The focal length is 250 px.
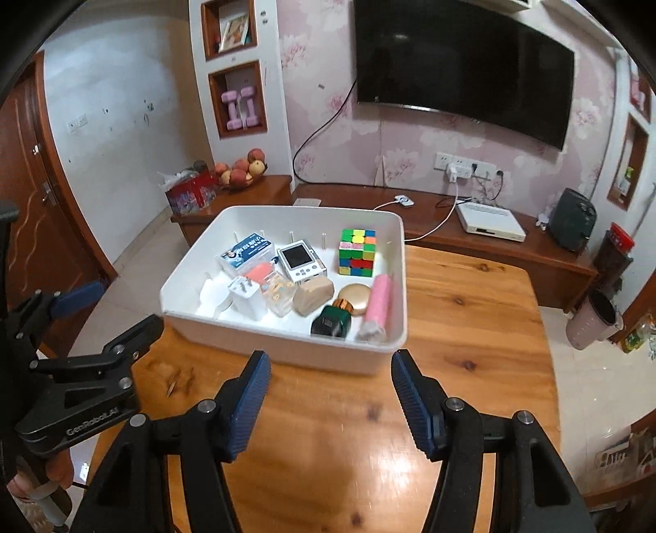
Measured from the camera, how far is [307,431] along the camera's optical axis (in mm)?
243

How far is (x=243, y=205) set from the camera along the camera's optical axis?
935 mm

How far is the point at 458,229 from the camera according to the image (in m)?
0.949

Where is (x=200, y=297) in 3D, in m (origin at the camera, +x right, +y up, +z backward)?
(-0.207, -0.012, -0.361)

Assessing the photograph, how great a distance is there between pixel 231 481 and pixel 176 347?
0.207m

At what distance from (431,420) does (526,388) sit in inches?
12.21

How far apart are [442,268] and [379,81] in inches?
34.99

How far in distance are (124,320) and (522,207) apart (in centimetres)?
238.9

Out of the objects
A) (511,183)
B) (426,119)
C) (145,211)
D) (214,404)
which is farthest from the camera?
(145,211)

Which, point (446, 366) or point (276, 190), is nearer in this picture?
point (446, 366)

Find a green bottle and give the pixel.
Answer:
[332, 321]

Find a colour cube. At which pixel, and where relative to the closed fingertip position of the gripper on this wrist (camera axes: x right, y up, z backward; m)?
(358, 252), offset (0.036, 0.089, -0.229)

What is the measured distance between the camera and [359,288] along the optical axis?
0.355 m

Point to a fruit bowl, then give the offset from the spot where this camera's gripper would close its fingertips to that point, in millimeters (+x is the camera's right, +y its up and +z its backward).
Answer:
(240, 174), offset (-390, 526, -817)

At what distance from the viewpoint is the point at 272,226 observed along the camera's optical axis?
42.1 cm

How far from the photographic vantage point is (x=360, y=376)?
287 millimetres

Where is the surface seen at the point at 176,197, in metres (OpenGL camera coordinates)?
(-0.643, 0.379, -0.850)

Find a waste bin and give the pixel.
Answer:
(594, 319)

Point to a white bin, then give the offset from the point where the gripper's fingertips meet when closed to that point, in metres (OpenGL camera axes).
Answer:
(287,344), offset (-0.046, -0.019, -0.119)

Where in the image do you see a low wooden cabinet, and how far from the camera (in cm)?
[512,254], 86.8 cm

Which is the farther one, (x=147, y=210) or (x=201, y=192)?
(x=147, y=210)

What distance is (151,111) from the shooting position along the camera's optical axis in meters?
1.299

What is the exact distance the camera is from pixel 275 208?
39.6 cm
